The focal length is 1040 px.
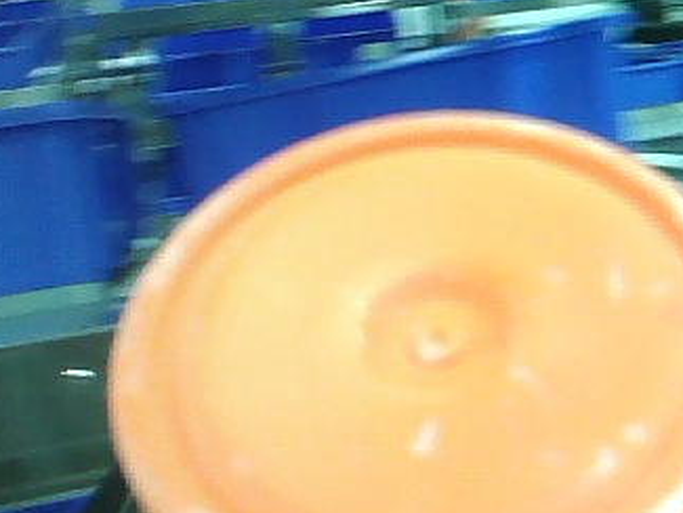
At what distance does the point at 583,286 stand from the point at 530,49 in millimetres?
959

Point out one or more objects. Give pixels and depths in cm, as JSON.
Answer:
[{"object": "orange capacitor", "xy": [438, 356], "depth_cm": 8.3}]

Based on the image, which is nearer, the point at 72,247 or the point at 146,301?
the point at 146,301

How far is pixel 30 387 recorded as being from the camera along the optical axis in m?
0.734

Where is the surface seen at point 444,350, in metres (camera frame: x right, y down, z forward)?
(0.008, 0.008, 0.083)

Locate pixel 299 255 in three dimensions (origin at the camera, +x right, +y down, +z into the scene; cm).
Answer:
(-0.4, 0.0, 9.0)

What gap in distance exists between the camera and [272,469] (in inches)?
3.08

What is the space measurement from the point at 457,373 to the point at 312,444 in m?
0.012

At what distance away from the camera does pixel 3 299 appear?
2.919 feet

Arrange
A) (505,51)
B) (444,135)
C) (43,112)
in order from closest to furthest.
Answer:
(444,135) < (43,112) < (505,51)

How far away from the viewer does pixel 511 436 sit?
7.7 centimetres

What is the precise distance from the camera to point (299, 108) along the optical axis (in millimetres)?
1005

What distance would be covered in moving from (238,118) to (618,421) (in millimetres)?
958

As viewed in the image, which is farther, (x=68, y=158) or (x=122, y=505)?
(x=68, y=158)

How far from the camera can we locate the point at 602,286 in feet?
0.275

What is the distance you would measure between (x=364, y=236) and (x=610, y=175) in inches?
0.88

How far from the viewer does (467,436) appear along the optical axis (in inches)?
3.07

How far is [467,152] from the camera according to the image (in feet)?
0.309
